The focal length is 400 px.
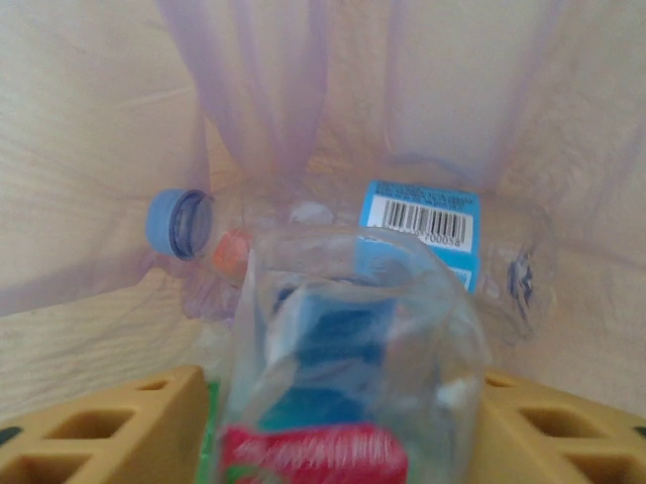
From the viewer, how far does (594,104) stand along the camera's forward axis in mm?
235

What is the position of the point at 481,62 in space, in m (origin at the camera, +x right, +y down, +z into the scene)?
(0.100, -0.113, 0.249)

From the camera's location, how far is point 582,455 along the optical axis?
2.28 inches

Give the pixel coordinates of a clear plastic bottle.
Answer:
(323, 209)

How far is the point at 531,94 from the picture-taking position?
24.4 cm

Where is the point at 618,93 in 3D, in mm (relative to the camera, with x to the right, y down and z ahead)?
(174, -88, 233)

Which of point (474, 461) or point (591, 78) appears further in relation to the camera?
point (591, 78)

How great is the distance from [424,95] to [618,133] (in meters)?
0.114

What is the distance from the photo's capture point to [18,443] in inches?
2.39

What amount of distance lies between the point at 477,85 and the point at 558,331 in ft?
0.514

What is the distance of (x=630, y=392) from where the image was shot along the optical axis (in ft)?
0.706

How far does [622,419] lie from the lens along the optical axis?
0.066 meters

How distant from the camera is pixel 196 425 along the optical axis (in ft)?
0.295

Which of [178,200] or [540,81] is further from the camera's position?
[540,81]

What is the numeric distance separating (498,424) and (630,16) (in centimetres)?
27.9

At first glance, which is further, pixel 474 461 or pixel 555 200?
pixel 555 200

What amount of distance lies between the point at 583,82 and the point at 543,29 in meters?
0.042

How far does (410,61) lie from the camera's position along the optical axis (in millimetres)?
243
